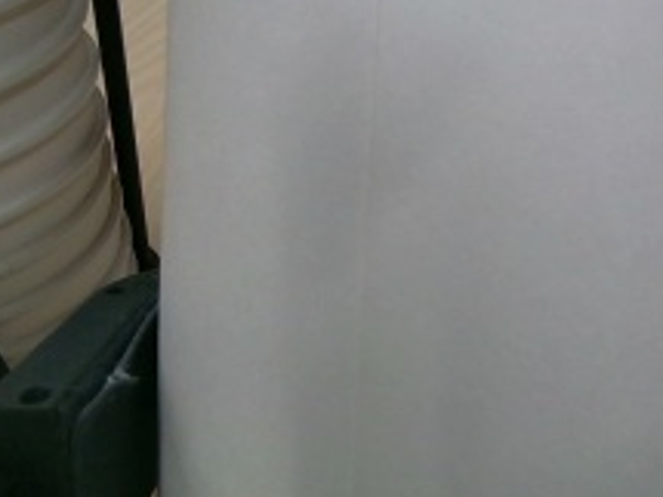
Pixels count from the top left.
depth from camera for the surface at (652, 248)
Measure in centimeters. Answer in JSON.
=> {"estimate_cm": 6.0}
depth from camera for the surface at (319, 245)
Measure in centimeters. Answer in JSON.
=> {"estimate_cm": 6.2}
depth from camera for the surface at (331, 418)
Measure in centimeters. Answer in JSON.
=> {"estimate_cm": 6.3}
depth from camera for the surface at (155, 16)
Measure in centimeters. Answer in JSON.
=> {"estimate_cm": 40.8}
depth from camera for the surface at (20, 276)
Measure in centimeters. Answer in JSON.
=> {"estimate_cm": 16.1}
